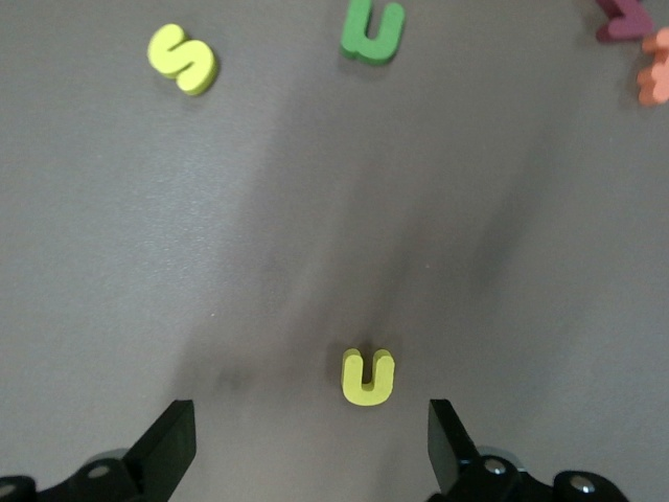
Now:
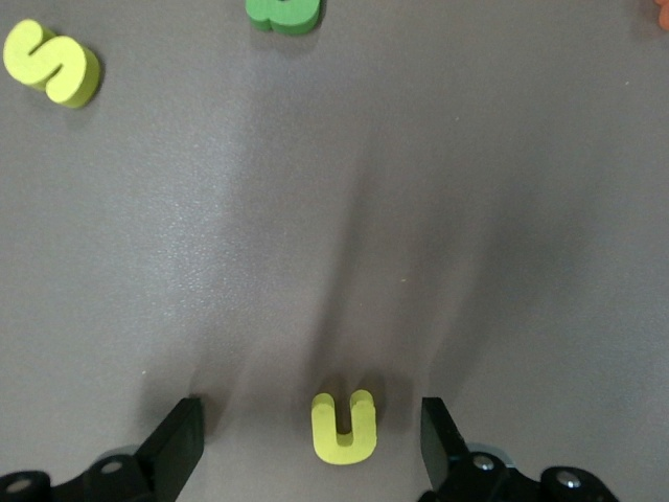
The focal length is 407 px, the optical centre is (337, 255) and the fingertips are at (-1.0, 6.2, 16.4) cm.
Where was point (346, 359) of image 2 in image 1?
[374, 324]
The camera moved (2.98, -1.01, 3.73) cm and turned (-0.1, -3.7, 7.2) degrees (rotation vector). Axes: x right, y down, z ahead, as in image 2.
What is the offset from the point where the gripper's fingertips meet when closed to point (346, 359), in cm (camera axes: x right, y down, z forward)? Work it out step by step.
Match in image 1: (374, 324)
Lens distortion: small
Corrected for the turn = (374, 324) rotated by (0.1, 3.7, -7.2) degrees = (409, 317)
Disparity in x = 409 − 346 = 63 px
Pixels from centre = 409 − 337 = 72 px
Depth = (focal length × move right − pixels from centre × move ahead) / disparity = (407 × 2.98 − 72 × 3.73) / 63 = (1212.86 − 268.56) / 63 = 944.3 / 63 = 15.0 cm
Right of the camera = (x − centre x) × depth / focal length = (346 − 337) × 15.0 / 407 = 0.3 cm
Down from the camera = (y − centre y) × depth / focal length = (359 − 255) × 15.0 / 407 = 3.8 cm
From the fingertips = (right, down, depth) − fingertips = (0.3, 3.8, 15.0) − (-1.0, 6.2, 16.4) = (1.3, -2.4, -1.4) cm
Would closing now pinch that exact spot? no
